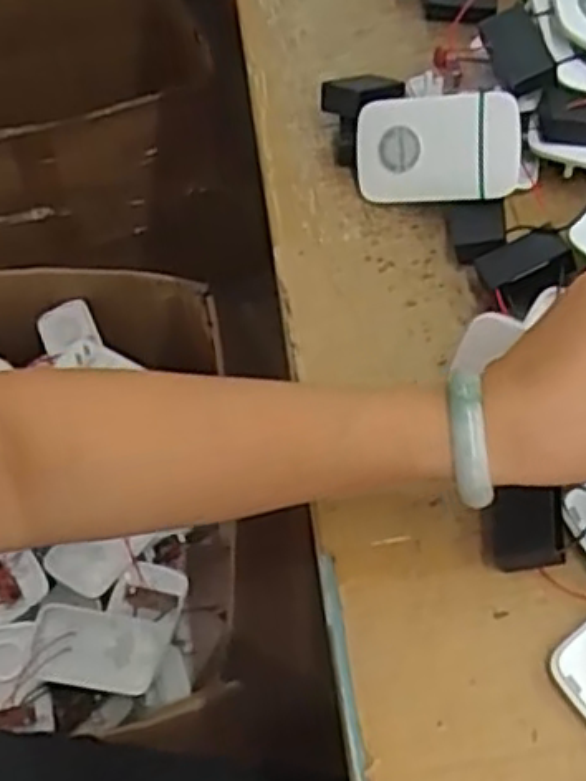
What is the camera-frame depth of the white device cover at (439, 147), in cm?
54.2
